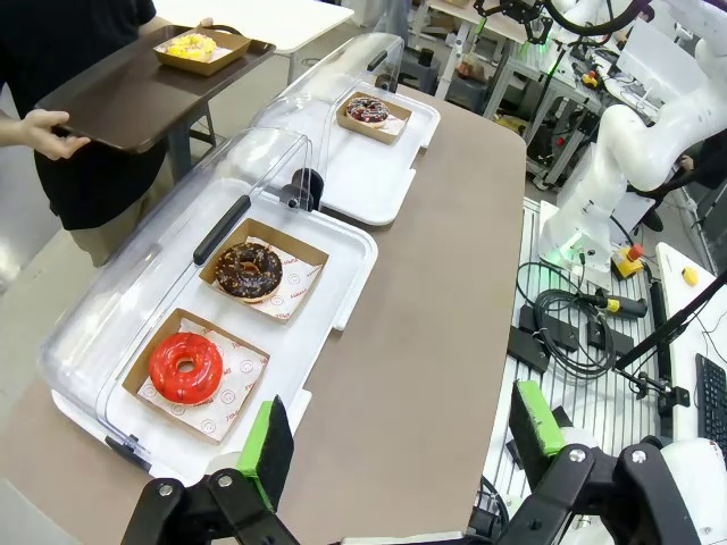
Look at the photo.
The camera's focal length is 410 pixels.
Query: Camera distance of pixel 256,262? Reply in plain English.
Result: That's 56.8 cm.
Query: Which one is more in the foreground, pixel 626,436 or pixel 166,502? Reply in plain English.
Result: Pixel 166,502 is closer.
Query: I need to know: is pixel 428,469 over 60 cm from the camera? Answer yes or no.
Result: No.
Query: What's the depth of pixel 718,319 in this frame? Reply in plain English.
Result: 86.7 cm from the camera.
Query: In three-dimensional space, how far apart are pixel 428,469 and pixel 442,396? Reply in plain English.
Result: Looks like 10.5 cm.
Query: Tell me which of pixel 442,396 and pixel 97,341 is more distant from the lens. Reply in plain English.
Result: Pixel 442,396 is further away.
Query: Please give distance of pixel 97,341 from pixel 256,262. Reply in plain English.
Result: Roughly 27.7 cm.
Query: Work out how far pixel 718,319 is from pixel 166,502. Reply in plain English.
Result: Straight line: 133.6 cm.
